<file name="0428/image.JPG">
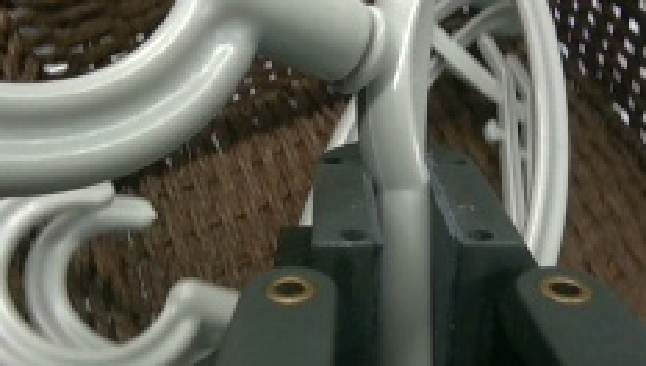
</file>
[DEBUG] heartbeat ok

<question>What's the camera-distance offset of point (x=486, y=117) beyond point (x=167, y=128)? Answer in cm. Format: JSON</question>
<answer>{"estimate_cm": 23.2}</answer>
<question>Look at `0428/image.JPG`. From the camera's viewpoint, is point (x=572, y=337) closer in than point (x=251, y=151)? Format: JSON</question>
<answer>{"estimate": true}</answer>
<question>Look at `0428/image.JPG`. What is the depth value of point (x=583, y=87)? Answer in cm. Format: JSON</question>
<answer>{"estimate_cm": 31.1}</answer>
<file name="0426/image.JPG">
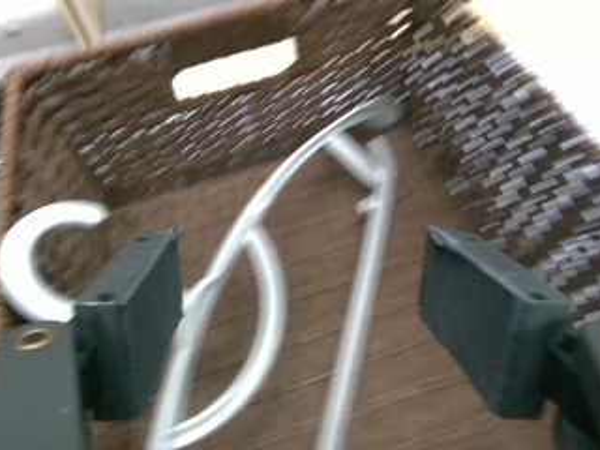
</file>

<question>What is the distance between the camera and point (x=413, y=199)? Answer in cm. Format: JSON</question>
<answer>{"estimate_cm": 30.7}</answer>
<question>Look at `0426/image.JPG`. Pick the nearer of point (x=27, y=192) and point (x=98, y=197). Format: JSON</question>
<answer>{"estimate": "point (x=27, y=192)"}</answer>
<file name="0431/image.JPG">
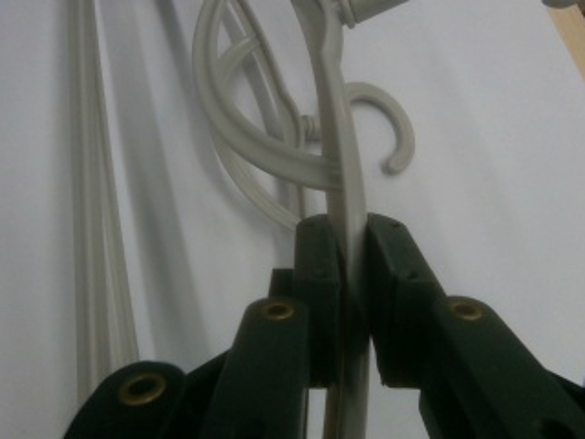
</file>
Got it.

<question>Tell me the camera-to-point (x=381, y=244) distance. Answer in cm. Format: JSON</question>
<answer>{"estimate_cm": 8.6}</answer>
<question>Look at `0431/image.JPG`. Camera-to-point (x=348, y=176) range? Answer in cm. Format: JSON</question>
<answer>{"estimate_cm": 9.5}</answer>
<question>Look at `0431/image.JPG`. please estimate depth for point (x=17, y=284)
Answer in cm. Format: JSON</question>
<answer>{"estimate_cm": 17.1}</answer>
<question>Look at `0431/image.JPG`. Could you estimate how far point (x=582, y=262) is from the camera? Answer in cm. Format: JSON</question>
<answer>{"estimate_cm": 27.5}</answer>
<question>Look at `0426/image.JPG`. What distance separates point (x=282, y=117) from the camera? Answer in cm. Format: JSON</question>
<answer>{"estimate_cm": 31.1}</answer>
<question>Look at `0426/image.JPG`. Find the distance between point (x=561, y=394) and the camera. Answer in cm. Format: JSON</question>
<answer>{"estimate_cm": 6.9}</answer>
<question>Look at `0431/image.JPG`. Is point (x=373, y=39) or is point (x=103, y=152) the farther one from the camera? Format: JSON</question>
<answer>{"estimate": "point (x=373, y=39)"}</answer>
